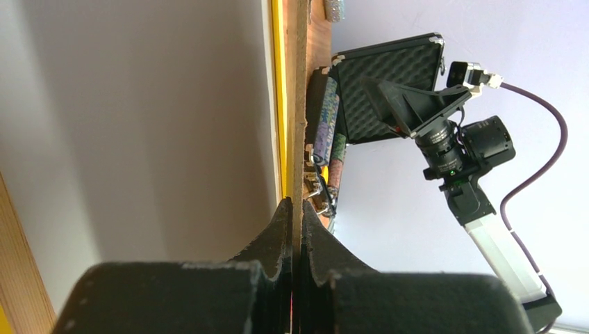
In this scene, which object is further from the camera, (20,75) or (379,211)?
(379,211)

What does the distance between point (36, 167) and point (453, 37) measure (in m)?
0.812

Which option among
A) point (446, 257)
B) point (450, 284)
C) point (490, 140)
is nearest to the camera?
point (450, 284)

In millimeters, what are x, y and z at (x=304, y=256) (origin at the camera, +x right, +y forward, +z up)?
(1, 82, -24)

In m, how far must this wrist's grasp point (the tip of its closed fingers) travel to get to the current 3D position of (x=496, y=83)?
0.434

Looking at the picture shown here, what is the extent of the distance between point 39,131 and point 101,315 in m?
0.146

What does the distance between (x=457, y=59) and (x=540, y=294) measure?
0.526 m

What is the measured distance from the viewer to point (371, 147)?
0.853m

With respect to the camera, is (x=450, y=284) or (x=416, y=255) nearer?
(x=450, y=284)

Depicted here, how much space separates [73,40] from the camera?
145mm

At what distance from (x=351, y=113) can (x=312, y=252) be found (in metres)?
0.666

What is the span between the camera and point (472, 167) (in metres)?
0.466

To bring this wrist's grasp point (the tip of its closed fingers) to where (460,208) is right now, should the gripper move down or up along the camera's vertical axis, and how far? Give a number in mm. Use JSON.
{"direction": "down", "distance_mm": 45}

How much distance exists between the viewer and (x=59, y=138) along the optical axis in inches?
5.59

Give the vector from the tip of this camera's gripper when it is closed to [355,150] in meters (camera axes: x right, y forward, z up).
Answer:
(0.161, 0.721, 0.073)

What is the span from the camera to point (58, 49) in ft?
0.458

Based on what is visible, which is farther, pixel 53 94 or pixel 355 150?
pixel 355 150

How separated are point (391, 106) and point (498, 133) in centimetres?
18.2

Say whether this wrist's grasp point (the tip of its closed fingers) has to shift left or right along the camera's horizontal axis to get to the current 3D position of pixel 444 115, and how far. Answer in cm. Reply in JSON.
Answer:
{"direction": "right", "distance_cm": 20.2}

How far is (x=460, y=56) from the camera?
71.4cm

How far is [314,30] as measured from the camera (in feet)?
1.914

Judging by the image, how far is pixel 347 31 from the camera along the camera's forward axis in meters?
0.769

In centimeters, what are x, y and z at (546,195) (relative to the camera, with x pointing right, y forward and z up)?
(63.0, 75.9, -6.6)

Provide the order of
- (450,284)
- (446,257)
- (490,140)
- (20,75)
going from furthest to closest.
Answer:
(446,257) → (490,140) → (20,75) → (450,284)

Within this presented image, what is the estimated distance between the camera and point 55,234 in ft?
0.470

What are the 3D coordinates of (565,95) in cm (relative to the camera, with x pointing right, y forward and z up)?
(60.8, 67.9, 17.0)
